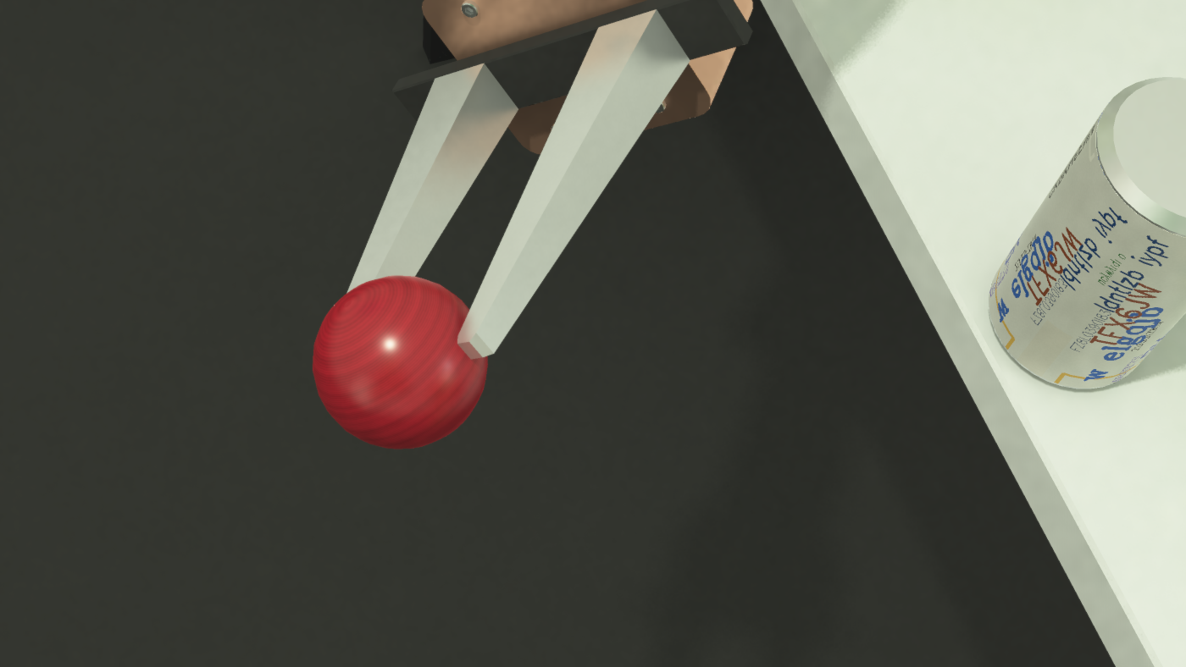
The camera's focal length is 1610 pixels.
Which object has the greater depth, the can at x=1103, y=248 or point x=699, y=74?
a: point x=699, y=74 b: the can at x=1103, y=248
b
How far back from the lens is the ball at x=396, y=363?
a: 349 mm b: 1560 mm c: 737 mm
a
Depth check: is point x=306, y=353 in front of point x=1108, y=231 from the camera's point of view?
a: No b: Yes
a
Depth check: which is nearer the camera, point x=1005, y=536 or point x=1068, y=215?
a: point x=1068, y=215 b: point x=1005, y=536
a
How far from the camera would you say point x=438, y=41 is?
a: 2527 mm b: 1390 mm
b
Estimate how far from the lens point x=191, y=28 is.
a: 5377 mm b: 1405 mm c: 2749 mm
b
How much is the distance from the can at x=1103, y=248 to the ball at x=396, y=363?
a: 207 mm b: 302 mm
b
